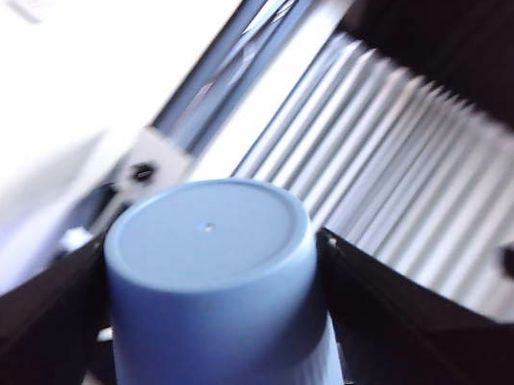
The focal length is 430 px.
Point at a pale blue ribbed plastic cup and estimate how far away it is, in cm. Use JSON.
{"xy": [218, 301], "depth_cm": 9.3}
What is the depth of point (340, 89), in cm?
294.3
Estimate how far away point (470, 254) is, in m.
2.67
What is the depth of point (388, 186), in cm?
281.1
